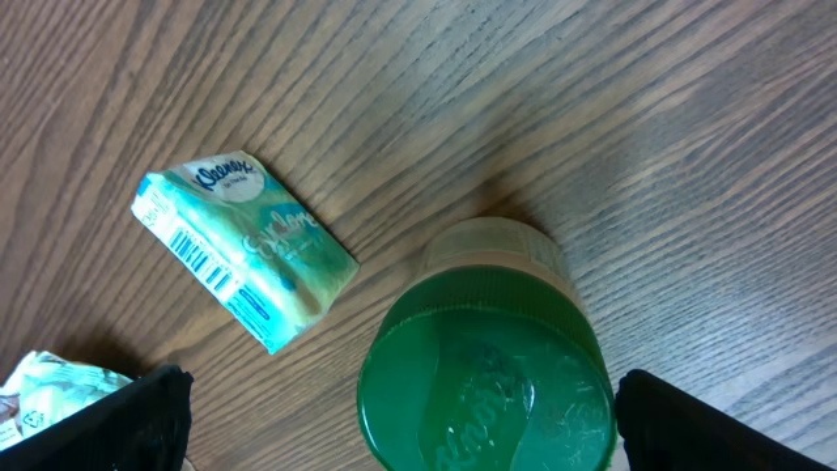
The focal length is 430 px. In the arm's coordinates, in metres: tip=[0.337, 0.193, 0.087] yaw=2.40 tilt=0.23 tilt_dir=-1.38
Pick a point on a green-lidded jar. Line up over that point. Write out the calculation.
Green-lidded jar: pixel (487, 394)
Spot straight below the gripper: (420, 367)
Offset right in the image ≈ 0.016 m
Offset up in the image ≈ -0.006 m
Image right, in the arm's axes = (cos(yaw), sin(yaw)) = (cos(2.40), sin(2.40)) = (-0.737, 0.675)
Image up, in the arm's axes = (-sin(yaw), cos(yaw)) = (-0.675, -0.737)
Move = offset right × image right + offset up × image up = 0.016 × (-0.737, 0.675) + (-0.006) × (-0.675, -0.737) = (-0.008, 0.015) m
New position = tip + move = (0.337, 0.193) + (-0.008, 0.015) = (0.329, 0.208) m
Distance to move = √((-0.008)² + 0.015²) = 0.017 m
Lined up before the move (within 0.02 m)? 0.017 < 0.02, so yes
